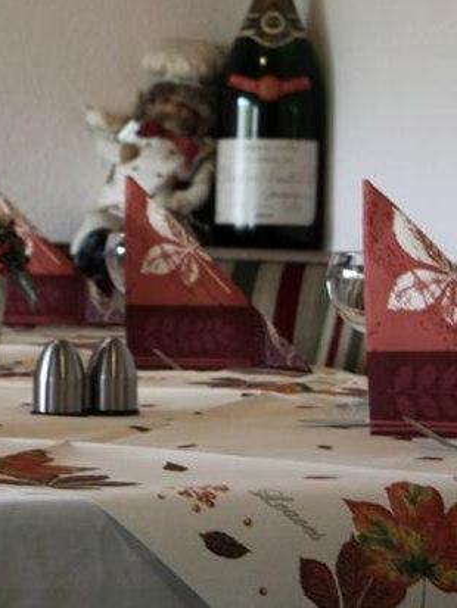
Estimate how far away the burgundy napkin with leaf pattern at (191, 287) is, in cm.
239.6
